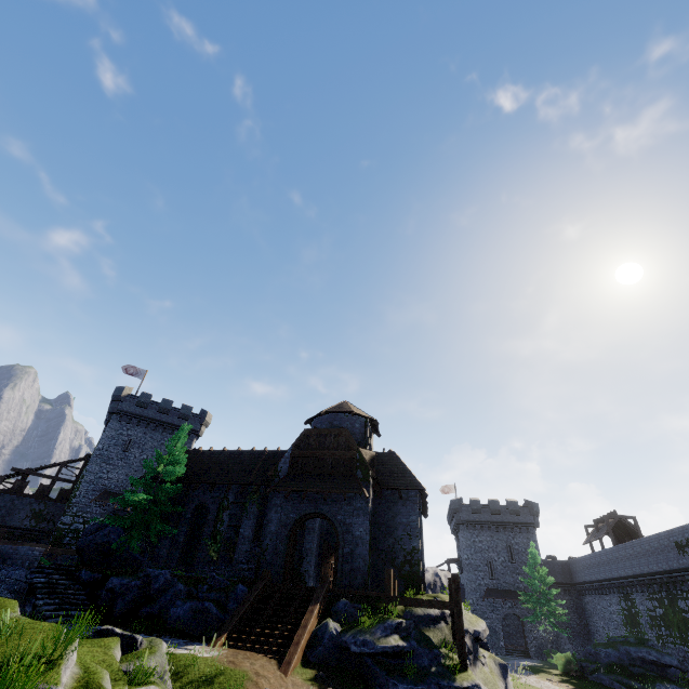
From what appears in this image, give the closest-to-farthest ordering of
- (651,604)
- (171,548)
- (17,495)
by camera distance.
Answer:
(171,548), (651,604), (17,495)

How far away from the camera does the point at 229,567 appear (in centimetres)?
2226

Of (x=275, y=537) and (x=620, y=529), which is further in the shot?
(x=620, y=529)

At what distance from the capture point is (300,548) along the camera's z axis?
27.2 m

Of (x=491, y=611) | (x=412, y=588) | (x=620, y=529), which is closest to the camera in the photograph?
(x=412, y=588)

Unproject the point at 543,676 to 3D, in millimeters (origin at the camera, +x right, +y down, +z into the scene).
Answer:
(16315, 27587, 28075)

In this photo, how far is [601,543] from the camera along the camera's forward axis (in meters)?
39.1

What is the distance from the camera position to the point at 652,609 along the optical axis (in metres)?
30.2

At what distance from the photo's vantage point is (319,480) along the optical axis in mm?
21397

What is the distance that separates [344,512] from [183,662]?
11.2 meters

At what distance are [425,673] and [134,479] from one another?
20.2 m

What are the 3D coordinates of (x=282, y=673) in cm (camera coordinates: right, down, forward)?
(-201, 1082, 1110)

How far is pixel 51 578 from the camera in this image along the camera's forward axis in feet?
52.8

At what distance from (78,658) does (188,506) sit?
18985 mm

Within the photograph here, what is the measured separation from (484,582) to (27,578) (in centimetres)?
4862

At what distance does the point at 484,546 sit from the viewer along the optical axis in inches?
1859

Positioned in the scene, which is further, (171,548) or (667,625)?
(667,625)

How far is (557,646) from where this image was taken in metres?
40.0

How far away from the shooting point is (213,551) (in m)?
23.0

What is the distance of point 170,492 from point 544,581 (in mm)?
39615

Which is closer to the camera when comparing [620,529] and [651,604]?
[651,604]

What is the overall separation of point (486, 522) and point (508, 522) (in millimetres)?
3012

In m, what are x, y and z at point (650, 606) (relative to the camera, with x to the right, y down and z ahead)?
(27.15, 23.59, 30.47)
